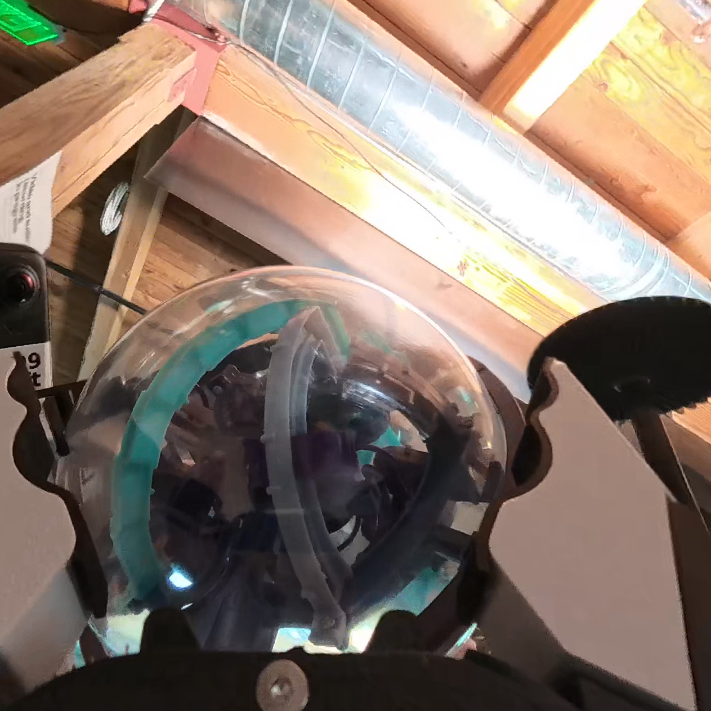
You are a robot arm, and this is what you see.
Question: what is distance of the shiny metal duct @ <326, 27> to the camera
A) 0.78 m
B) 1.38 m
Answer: B) 1.38 m

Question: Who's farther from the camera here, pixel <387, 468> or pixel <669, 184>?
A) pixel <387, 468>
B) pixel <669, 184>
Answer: B) pixel <669, 184>

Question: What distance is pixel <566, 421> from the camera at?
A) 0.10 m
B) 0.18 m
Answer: A) 0.10 m

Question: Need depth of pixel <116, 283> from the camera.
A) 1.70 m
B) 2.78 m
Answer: B) 2.78 m

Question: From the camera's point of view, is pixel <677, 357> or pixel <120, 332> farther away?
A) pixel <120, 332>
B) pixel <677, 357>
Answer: A) pixel <120, 332>

